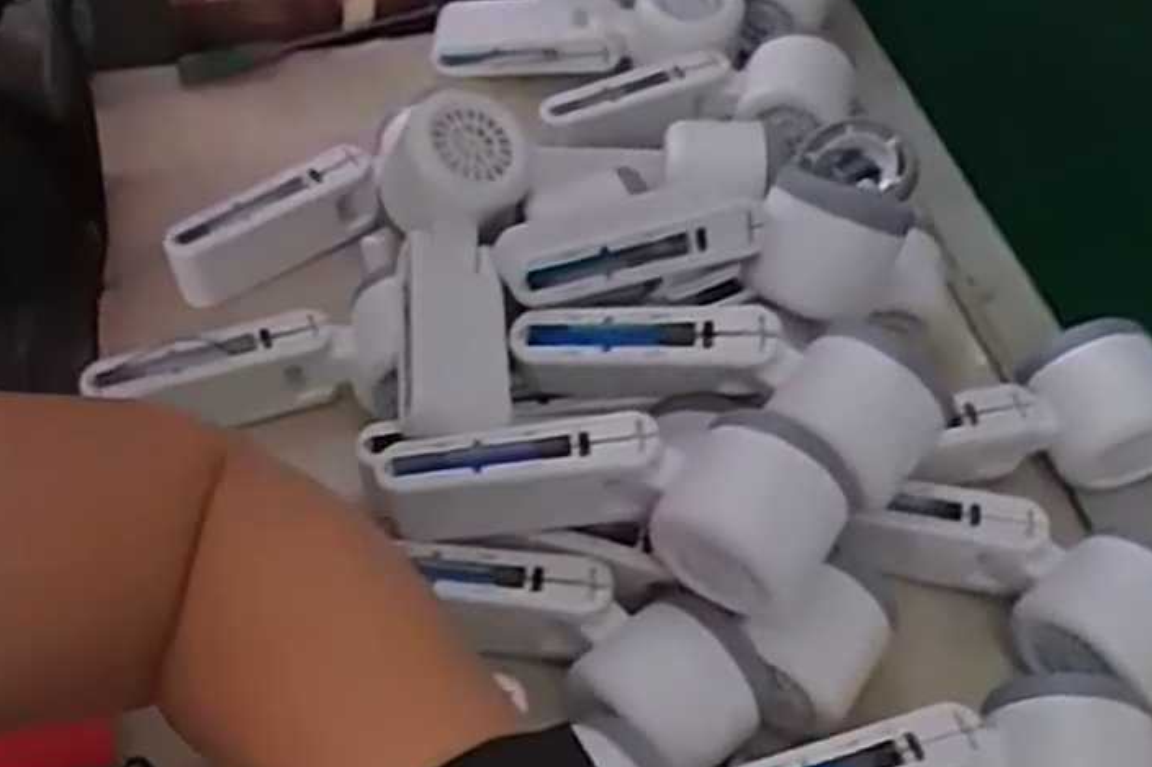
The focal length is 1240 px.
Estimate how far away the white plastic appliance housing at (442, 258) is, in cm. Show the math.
Edges: (453, 89), (453, 433)
Real size ≈ 14.2 cm
Size in the image = 433 − 89 = 344 px
Depth = focal length × real size ÷ size in the image = 1240 × 14.2 ÷ 344 = 51.2 cm
